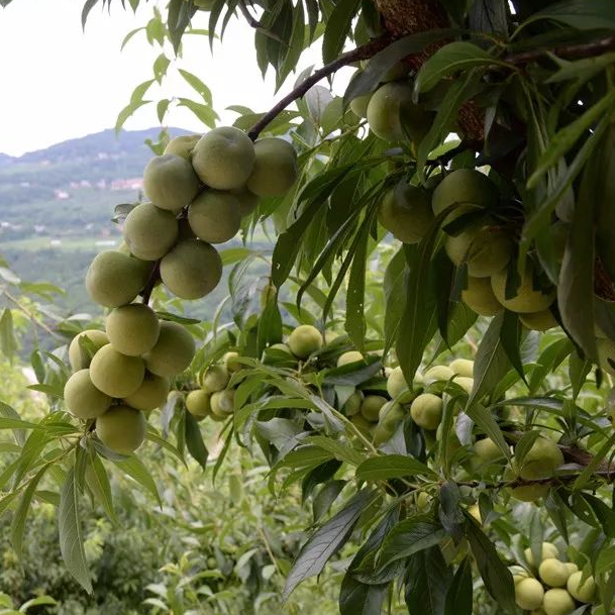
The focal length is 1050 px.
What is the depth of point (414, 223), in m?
0.747
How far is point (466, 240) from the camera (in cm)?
68.2
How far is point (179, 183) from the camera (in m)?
0.755
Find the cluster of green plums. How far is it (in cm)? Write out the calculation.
Pixel: (173, 261)
Endpoints: (95, 428), (237, 130)
Apparent span = √((237 - 95)² + (428 - 130)²) = 330 px
Actual span ≈ 24.5 cm
Distance = focal length × actual span / apparent span = 1050 × 24.5 / 330 = 78.0 cm
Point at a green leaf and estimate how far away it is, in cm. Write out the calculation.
Pixel: (73, 525)
Endpoints: (77, 453), (85, 590)
Apparent span = √((85 - 77)² + (590 - 453)²) = 137 px
Actual span ≈ 11.1 cm
Distance = focal length × actual span / apparent span = 1050 × 11.1 / 137 = 85.1 cm
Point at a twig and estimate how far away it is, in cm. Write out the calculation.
Pixel: (316, 78)
Endpoints: (247, 132), (388, 35)
Apparent span = √((388 - 247)² + (132 - 35)²) = 171 px
Actual span ≈ 12.2 cm
Distance = focal length × actual span / apparent span = 1050 × 12.2 / 171 = 74.9 cm
